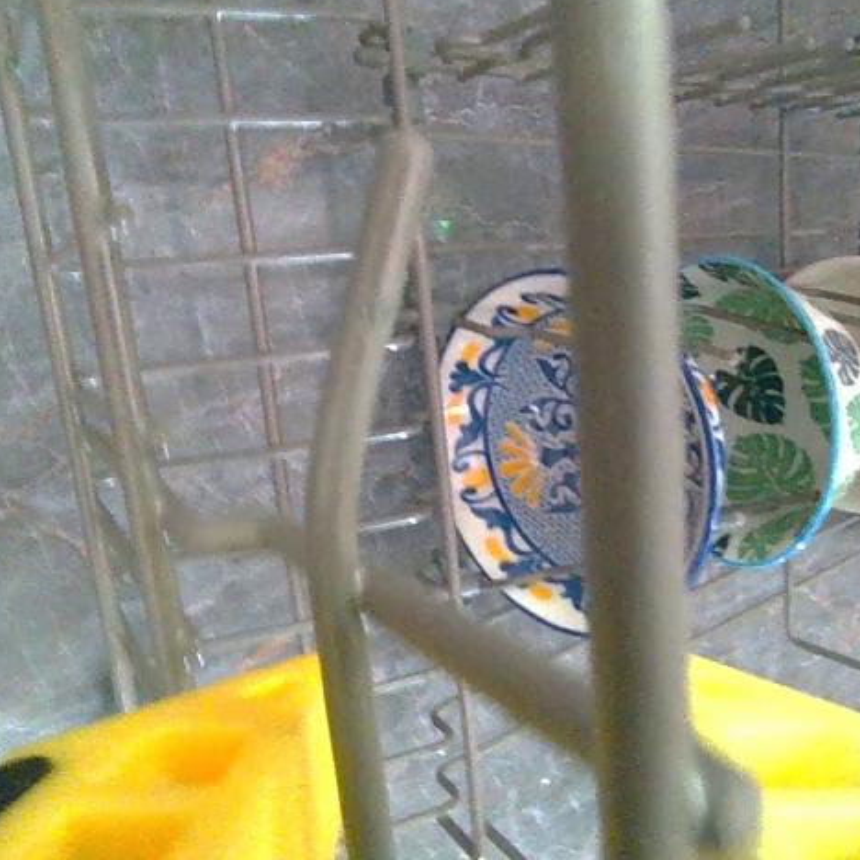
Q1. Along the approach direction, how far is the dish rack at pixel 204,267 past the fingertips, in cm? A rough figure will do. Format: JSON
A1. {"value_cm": 17}

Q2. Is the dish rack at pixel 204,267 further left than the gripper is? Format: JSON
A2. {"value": true}

